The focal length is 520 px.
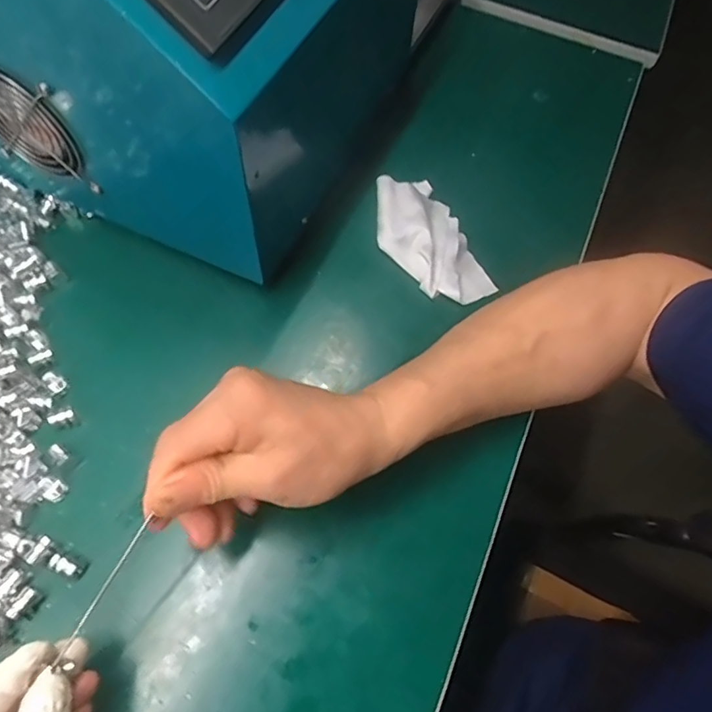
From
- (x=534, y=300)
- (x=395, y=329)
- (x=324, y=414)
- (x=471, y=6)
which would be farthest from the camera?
(x=471, y=6)

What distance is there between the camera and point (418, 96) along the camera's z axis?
54.8cm

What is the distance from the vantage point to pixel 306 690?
295mm

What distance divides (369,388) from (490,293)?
0.174 metres

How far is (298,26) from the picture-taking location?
286 millimetres

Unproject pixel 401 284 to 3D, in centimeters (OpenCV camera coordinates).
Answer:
(3.7, -5.8, 42.1)

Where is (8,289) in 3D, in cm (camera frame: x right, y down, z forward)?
(-25.2, -4.9, 38.0)

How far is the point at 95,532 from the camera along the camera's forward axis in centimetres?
32.5

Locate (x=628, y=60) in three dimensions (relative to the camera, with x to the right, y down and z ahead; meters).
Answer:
(0.297, -0.322, 0.562)

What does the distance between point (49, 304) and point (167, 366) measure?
10.1 centimetres

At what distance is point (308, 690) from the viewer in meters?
0.295

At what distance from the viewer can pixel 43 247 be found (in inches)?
16.16

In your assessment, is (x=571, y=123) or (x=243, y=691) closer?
(x=243, y=691)

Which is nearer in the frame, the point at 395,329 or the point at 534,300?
the point at 534,300

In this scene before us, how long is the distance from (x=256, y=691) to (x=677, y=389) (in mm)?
299

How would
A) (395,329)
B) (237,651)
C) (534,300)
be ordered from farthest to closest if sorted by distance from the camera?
(395,329), (534,300), (237,651)

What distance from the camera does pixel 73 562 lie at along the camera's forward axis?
1.024 ft

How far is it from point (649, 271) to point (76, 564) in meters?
0.398

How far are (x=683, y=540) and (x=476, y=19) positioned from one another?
62.5 cm

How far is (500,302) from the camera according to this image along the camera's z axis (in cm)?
34.1

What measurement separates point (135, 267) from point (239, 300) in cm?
8.9

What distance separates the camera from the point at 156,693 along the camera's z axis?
29.0cm
